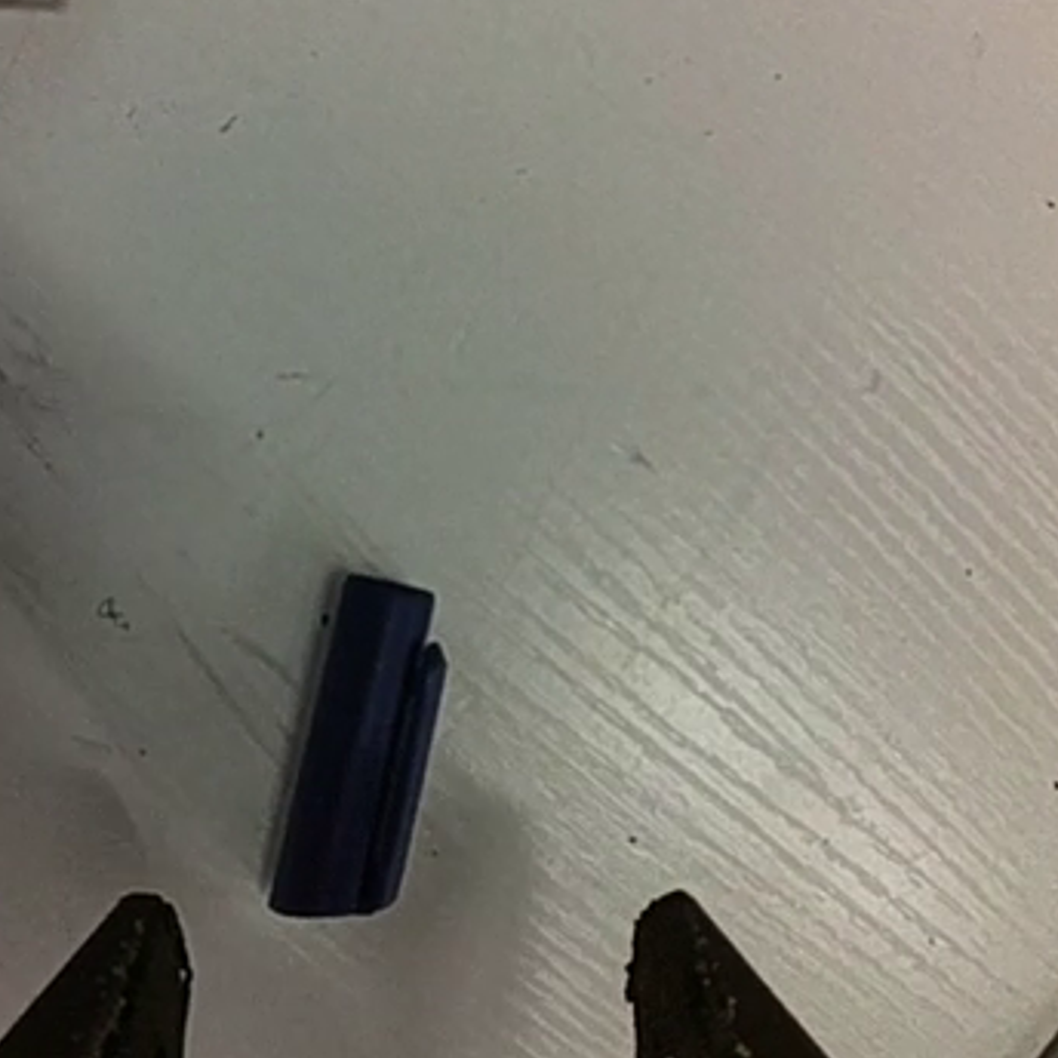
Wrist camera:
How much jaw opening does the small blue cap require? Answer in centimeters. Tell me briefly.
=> The small blue cap measures 1.5 centimeters across.
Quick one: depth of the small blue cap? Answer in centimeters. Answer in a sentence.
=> Judging by eye, the small blue cap is 11.5 centimeters from the camera.
